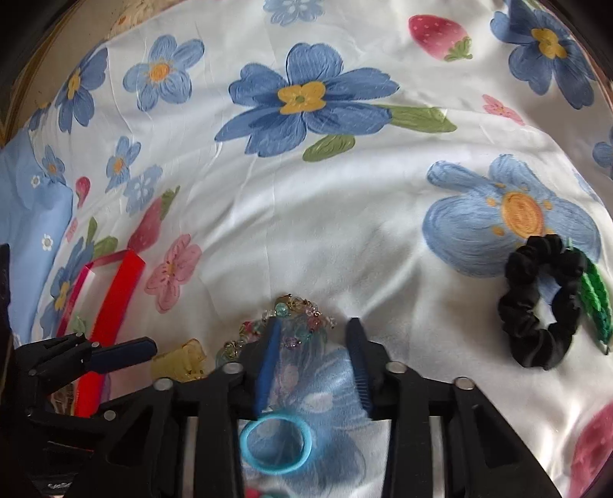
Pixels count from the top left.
1. How far is the point at x=485, y=238 from me, looking through this camera? Use inches.
about 4.8 inches
2. Q: distance between the point at x=312, y=433 and the point at x=277, y=249? Use inches.
about 4.6 inches
3. If I'm looking through this camera, how far away is the point at x=494, y=217? Use inches.
about 5.0 inches
